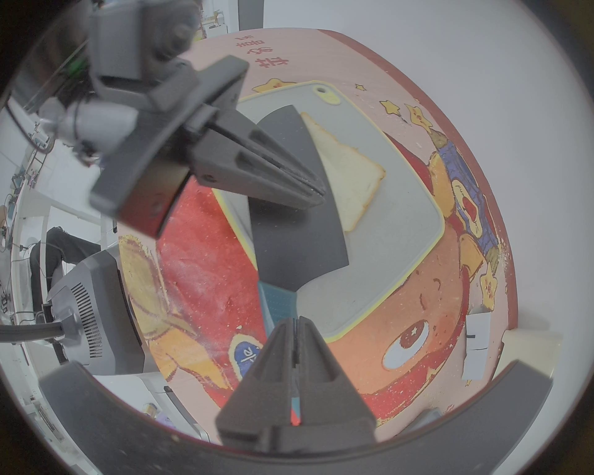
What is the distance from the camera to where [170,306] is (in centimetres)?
10.2

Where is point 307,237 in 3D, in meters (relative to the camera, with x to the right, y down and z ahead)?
(0.008, 0.000, 0.119)

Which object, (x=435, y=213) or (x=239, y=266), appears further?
(x=435, y=213)

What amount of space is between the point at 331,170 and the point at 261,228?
7.5 centimetres

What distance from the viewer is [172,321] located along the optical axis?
0.099 metres

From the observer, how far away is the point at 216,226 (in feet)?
0.391

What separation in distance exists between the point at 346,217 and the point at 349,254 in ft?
0.095

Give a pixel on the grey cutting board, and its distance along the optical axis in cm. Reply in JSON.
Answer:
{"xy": [402, 242], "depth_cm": 13.3}

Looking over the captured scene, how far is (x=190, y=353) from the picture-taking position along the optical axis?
0.315ft

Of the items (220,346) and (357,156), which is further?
(357,156)

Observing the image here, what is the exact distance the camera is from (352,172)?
127 millimetres

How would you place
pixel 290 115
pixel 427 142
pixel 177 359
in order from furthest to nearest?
pixel 427 142 > pixel 290 115 > pixel 177 359

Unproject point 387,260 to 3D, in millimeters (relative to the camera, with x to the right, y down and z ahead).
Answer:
(79, 20, 127)

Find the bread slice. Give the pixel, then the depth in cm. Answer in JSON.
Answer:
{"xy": [347, 177], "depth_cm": 12.7}

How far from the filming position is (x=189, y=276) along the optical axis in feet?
0.358

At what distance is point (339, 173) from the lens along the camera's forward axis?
0.127 m

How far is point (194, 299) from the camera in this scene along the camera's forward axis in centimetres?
10.6

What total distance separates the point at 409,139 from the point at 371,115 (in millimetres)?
61

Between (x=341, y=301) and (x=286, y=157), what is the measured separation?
0.356 ft
